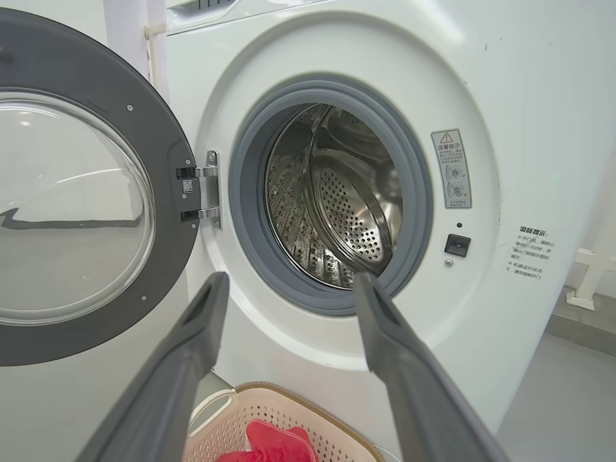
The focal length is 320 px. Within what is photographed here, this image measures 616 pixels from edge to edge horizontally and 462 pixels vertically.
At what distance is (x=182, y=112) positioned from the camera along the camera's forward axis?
1.623 ft

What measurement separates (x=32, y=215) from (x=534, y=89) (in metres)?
0.521

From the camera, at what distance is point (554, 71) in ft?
0.825

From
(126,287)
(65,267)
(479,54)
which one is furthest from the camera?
(126,287)

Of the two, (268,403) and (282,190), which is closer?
(268,403)

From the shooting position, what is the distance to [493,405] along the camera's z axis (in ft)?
1.143

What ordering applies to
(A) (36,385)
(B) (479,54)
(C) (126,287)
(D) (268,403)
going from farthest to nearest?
1. (A) (36,385)
2. (D) (268,403)
3. (C) (126,287)
4. (B) (479,54)

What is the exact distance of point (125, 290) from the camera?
45.0 centimetres

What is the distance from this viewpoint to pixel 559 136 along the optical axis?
0.857 feet

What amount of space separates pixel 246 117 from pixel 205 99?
7.4cm

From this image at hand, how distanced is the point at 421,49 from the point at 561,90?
0.119 meters

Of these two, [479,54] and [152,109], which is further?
[152,109]

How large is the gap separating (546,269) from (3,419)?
0.908m

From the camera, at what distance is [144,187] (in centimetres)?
42.3

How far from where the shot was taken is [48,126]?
32.5 cm

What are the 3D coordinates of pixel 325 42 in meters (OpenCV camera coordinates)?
(0.019, -0.213, 0.353)

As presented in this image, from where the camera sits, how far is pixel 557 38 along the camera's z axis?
245 millimetres

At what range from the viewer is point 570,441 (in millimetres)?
633

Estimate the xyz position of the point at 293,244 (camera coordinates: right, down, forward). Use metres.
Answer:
(-0.032, 0.027, 0.626)

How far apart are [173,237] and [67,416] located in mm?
452

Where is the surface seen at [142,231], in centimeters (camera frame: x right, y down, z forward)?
(-24.6, 0.0, 44.1)

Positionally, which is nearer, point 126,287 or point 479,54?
point 479,54

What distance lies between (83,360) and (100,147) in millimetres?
612
